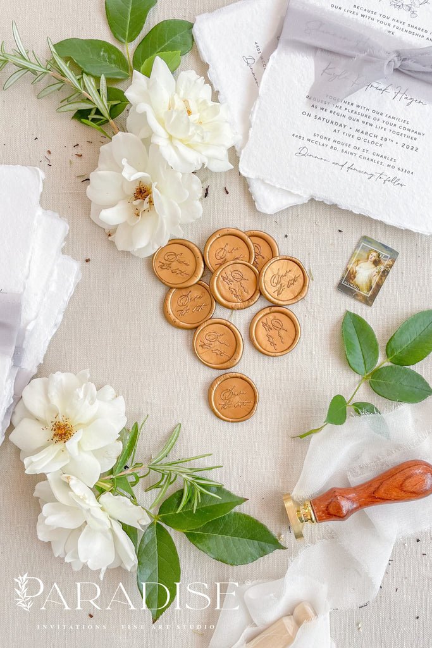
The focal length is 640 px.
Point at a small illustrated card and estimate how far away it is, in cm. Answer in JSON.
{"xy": [367, 270], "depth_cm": 38.7}
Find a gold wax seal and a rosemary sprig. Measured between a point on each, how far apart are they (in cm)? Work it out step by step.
Gold wax seal: at (188, 305), depth: about 38.4 cm
Rosemary sprig: at (159, 468), depth: about 36.3 cm
Gap across the image: about 9.4 cm
Depth gap = 38.4 - 36.3 = 2.1 cm
Distance = sqrt(gap across the image^2 + depth gap^2) = sqrt(9.4^2 + 2.1^2) = 9.6 cm
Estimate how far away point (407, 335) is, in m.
0.382
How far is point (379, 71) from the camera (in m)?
0.366
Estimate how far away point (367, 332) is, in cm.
38.3
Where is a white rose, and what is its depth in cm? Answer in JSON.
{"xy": [141, 196], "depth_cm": 35.9}
